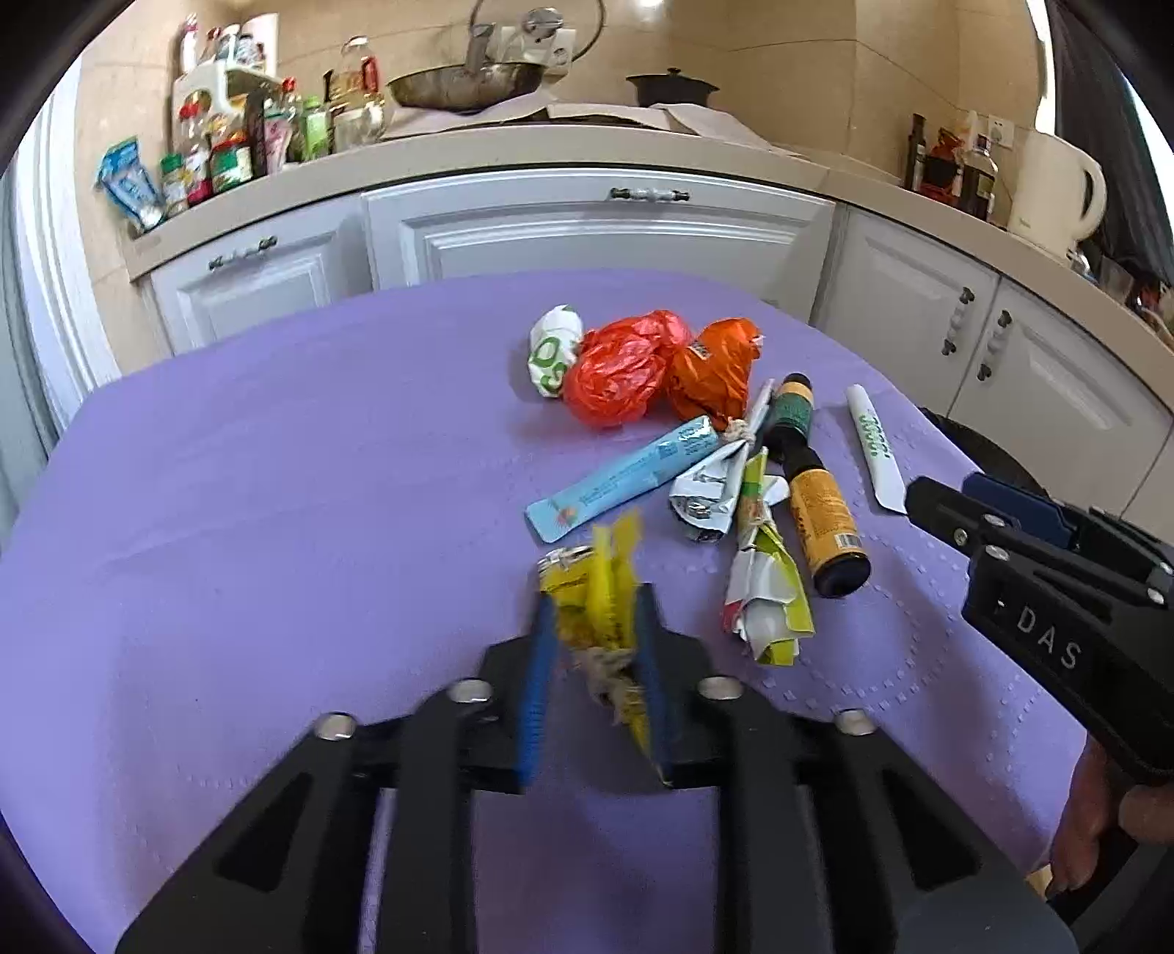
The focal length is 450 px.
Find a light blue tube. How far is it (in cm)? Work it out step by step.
Location: (666, 459)
Edge pixels: (534, 527), (715, 432)
Apparent size = √((715 - 534)² + (527 - 432)²) = 204 px
Real size ≈ 8.6 cm
Distance from the camera = focal length · real size / apparent size = 450 · 8.6 / 204 = 19.0 cm
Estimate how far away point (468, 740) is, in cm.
6.8
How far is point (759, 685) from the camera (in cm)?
12.5
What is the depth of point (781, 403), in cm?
21.1
